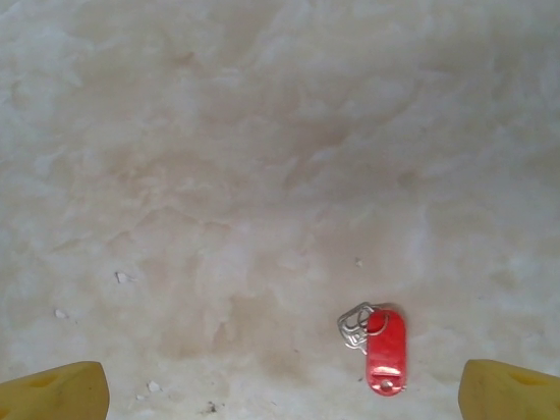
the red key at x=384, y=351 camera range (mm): 222
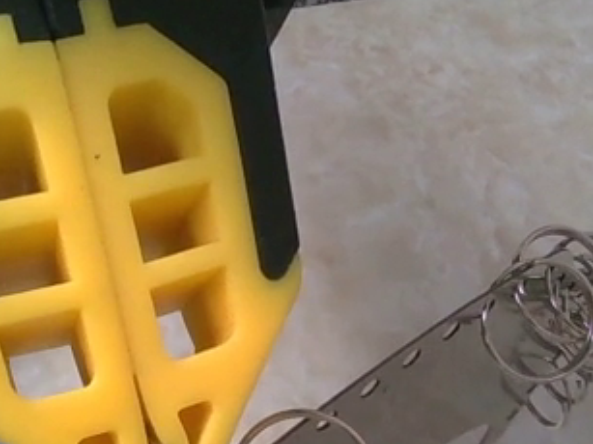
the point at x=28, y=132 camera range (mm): 92
